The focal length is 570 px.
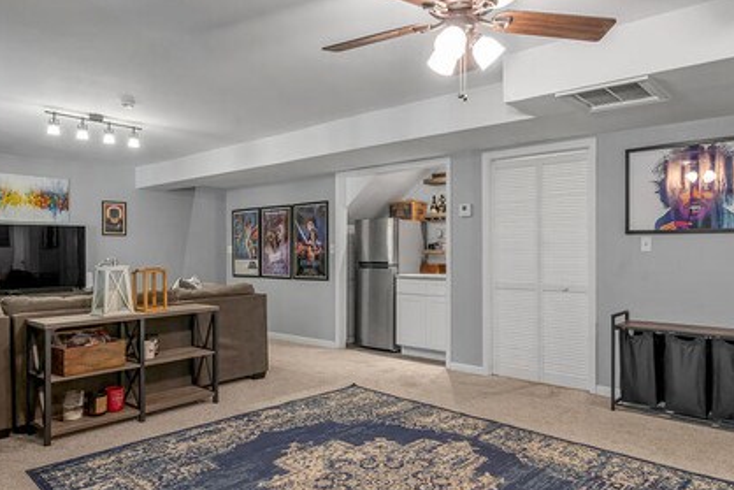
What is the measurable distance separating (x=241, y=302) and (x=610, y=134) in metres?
3.32

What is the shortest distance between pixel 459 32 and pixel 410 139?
2.52m

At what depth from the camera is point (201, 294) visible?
471cm

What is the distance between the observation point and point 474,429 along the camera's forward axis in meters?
3.57

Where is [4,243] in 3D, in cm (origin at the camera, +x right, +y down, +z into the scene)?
(-416, -2, 661)

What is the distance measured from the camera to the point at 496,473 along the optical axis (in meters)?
2.88

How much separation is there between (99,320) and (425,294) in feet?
11.0

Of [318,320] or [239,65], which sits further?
[318,320]

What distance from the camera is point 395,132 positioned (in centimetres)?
481

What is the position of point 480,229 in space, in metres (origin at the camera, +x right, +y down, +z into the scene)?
(1.05, -0.14, 5.25)

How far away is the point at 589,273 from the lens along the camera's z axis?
4.56 metres

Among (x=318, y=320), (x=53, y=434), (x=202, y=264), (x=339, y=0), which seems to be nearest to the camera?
(x=339, y=0)

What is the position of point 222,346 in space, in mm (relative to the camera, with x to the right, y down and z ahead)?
(-1209, 855, 4772)

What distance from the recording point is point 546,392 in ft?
14.8

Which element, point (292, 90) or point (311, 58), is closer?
point (311, 58)

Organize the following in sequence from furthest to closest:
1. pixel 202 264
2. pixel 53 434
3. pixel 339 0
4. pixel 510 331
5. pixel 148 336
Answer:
pixel 202 264 > pixel 510 331 > pixel 148 336 > pixel 53 434 > pixel 339 0

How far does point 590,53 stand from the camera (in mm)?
3190

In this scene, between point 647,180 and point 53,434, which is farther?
point 647,180

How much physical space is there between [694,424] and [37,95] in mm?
5322

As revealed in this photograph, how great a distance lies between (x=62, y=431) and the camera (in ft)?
11.3

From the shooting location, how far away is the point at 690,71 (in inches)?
114

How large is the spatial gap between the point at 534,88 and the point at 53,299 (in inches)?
135

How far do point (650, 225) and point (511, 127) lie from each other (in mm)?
1271
